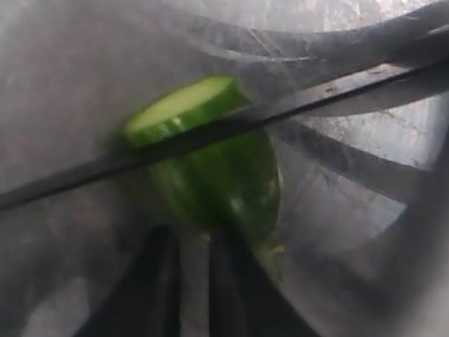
<question>Gripper fingertips to the knife near x=165, y=150, straight line: more than 1 centimetre? Answer yes or no.</question>
<answer>Yes</answer>
<question>Given the location of the knife near x=165, y=150, what camera-frame translation (left/right, up/down, forward/back) would bring the vegetable near x=221, y=175 to it? A rough figure will do.</question>
<answer>Left by 1 centimetre, then up by 0 centimetres, then forward by 0 centimetres</answer>
